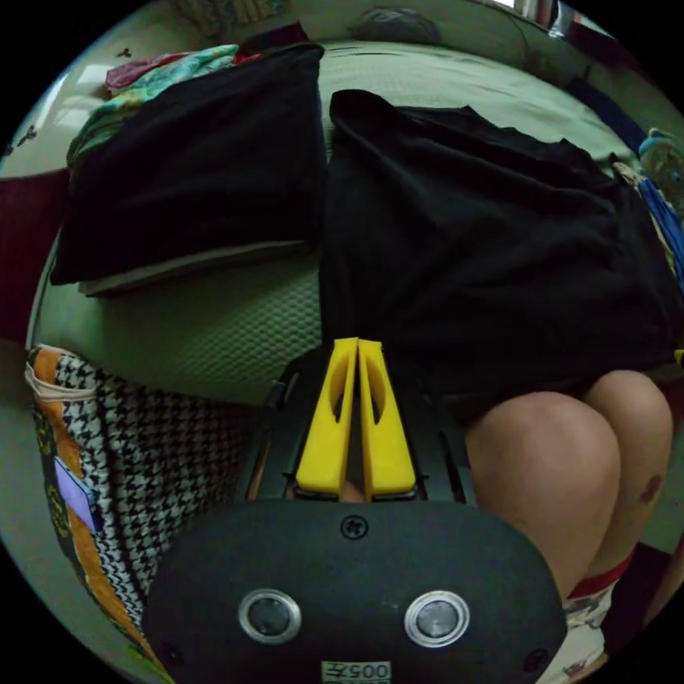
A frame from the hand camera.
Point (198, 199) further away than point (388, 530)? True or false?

True

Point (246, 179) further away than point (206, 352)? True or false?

False

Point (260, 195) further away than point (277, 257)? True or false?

False

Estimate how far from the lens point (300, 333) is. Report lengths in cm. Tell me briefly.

22.7 cm from the camera.

